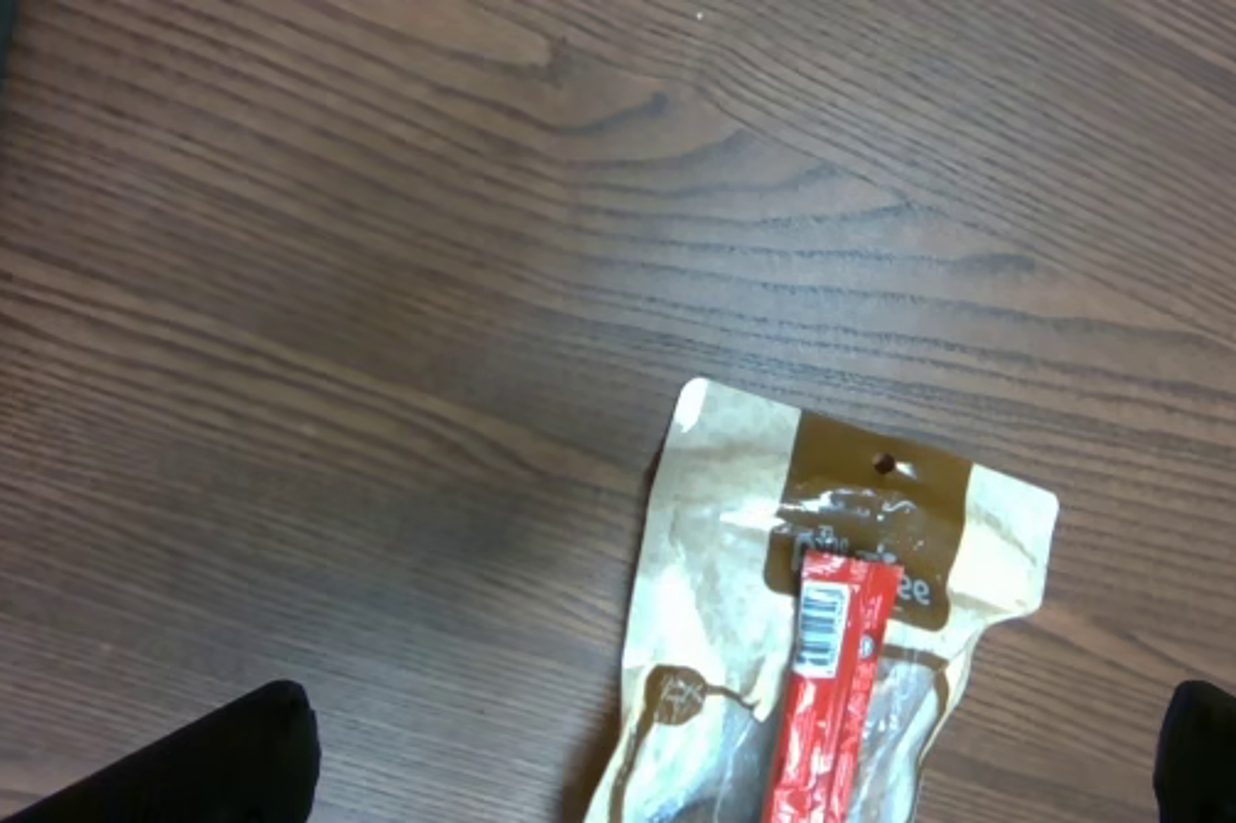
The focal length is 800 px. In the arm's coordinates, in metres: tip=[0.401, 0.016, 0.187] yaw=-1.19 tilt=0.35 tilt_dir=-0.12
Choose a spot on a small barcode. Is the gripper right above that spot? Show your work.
Small barcode: at (821, 617)
Going straight down, the gripper lands at: (628, 458)
Error right in the image ≈ 0.060 m
Error up in the image ≈ -0.049 m
Image right, in the arm's axes = (cos(yaw), sin(yaw)) = (cos(-1.19), sin(-1.19)) = (0.372, -0.928)
Image up, in the arm's axes = (-sin(yaw), cos(yaw)) = (0.928, 0.372)
Move = error right × image right + error up × image up = 0.060 × (0.372, -0.928) + (-0.049) × (0.928, 0.372) = (-0.023, -0.074) m
Target = tip + move = (0.401, 0.016) + (-0.023, -0.074) = (0.378, -0.058) m
Length of the move = √((-0.023)² + (-0.074)²) = 0.077 m
Lined up (within 0.02 m)? 0.077 ≥ 0.02, so no
